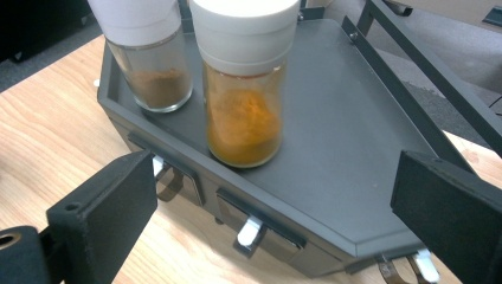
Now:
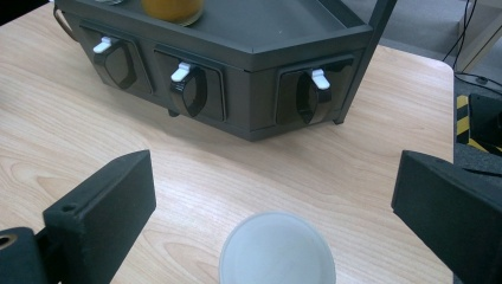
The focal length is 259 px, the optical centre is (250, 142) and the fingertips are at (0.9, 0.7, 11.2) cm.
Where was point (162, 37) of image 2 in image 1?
[230, 189]
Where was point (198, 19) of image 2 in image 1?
[271, 158]
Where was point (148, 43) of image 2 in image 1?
[210, 182]
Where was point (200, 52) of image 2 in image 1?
[275, 216]
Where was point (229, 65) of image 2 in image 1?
[311, 242]
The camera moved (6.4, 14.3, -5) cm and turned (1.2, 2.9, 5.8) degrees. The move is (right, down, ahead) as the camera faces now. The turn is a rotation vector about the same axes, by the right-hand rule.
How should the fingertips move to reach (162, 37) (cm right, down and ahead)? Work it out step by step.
Match in image 1: (230, 189)
Lens distortion: small
Corrected for the turn = (230, 189) rotated by (-1.2, -2.9, -5.8) degrees = (222, 197)
Shift in y = 197 − 37 = 160 px
Pixels from centre = 197 − 142 = 55 px
Depth = (focal length × move down − pixels from centre × move ahead) ÷ shift = (259 × 14.3 − 55 × (-5)) ÷ 160 = (3703.7 − (-275)) ÷ 160 = 3978.7 ÷ 160 = 24.9 cm
Right of the camera = (x − centre x) × depth ÷ focal length = (162 − 250) × 24.9 ÷ 259 = -8.5 cm
Down from the camera = (y − centre y) × depth ÷ focal length = (37 − 142) × 24.9 ÷ 259 = -10.1 cm
From the fingertips = (right, down, depth) − fingertips = (-8.5, -10.1, 24.9) − (0.9, 0.7, 11.2) = (-9.4, -10.8, 13.7) cm
Between the fingers? no
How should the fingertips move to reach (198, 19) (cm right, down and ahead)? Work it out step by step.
Match in image 1: (271, 158)
Lens distortion: small
Corrected for the turn = (271, 158) rotated by (-1.2, -2.9, -5.8) degrees = (260, 162)
Shift in y = 162 − 19 = 143 px
Pixels from centre = 162 − 142 = 20 px
Depth = (focal length × move down − pixels from centre × move ahead) ÷ shift = (259 × 14.3 − 20 × (-5)) ÷ 143 = (3703.7 − (-100)) ÷ 143 = 3803.7 ÷ 143 = 26.6 cm
Right of the camera = (x − centre x) × depth ÷ focal length = (198 − 250) × 26.6 ÷ 259 = -5.3 cm
Down from the camera = (y − centre y) × depth ÷ focal length = (19 − 142) × 26.6 ÷ 259 = -12.6 cm
From the fingertips = (right, down, depth) − fingertips = (-5.3, -12.6, 26.6) − (0.9, 0.7, 11.2) = (-6.2, -13.3, 15.4) cm
Between the fingers? no
